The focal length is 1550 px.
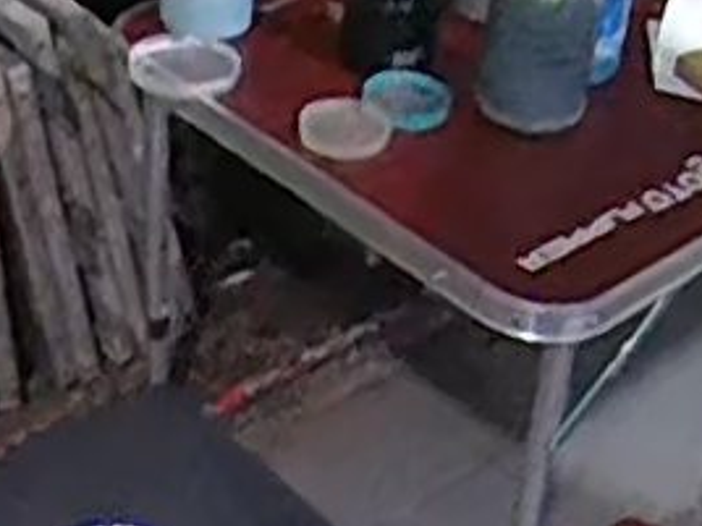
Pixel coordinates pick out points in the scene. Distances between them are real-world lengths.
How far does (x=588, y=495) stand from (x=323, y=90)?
832 millimetres

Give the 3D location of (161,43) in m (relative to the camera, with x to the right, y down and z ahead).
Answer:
(-0.164, -0.190, 1.340)

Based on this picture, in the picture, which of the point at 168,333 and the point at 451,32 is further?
the point at 168,333

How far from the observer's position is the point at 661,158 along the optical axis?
4.384 ft

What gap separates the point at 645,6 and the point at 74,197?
61.5cm

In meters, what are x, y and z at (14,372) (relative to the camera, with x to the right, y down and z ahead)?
(-0.360, 0.117, 1.684)

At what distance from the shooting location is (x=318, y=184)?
128.2 centimetres

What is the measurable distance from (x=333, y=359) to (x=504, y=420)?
227mm

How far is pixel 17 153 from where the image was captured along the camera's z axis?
61.82 inches

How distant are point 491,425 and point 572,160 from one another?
632 millimetres

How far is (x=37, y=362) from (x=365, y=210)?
56.7 cm

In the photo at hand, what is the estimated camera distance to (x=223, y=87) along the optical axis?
1.331m

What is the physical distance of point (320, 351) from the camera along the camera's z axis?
6.481 feet

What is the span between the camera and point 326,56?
52.18 inches

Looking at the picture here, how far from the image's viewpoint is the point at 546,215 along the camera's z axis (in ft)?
4.301

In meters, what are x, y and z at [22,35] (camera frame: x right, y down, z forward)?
(-0.322, -0.224, 1.526)

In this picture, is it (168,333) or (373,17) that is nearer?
(373,17)

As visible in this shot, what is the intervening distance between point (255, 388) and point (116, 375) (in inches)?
11.58

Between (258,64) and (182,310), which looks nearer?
(258,64)

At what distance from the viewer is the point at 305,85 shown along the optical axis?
51.66 inches

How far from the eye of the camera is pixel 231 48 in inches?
53.45
